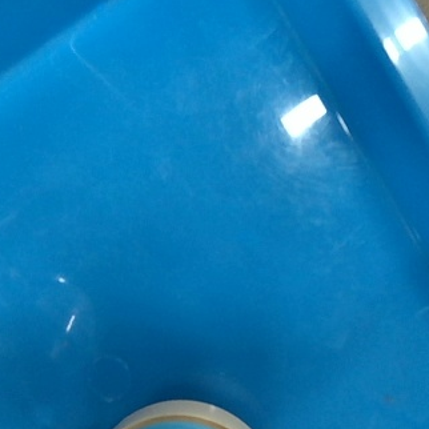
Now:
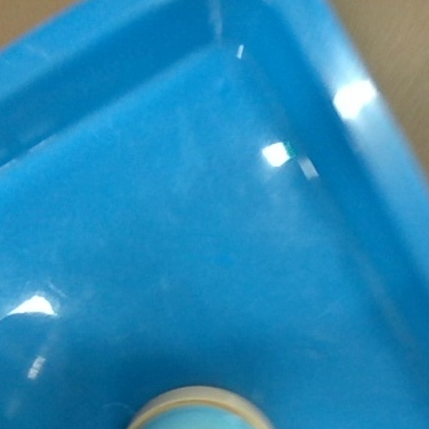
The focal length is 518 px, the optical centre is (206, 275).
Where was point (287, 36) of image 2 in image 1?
out of view
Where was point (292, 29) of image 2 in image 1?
out of view
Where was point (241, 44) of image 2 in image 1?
out of view
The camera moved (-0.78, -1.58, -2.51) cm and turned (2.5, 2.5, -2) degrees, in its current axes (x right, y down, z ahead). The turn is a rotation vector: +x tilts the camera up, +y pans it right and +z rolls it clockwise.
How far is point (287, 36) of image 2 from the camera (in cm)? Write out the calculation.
Match in image 1: out of view, so can't triangulate
Depth by eye ≈ 16.8 cm
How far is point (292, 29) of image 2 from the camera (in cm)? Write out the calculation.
Match in image 1: out of view, so can't triangulate
Depth by eye ≈ 16.6 cm
